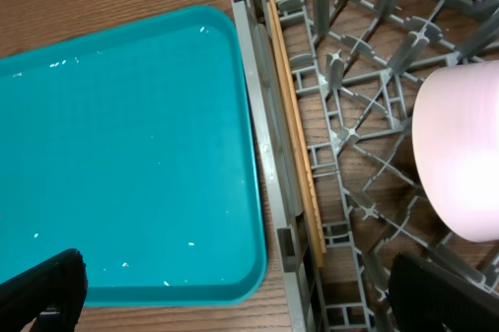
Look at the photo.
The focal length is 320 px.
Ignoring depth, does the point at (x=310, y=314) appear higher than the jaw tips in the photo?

No.

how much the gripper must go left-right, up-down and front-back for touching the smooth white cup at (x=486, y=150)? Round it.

13 cm to the right, 0 cm up and 8 cm forward.

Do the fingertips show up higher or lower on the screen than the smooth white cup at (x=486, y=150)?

Lower.

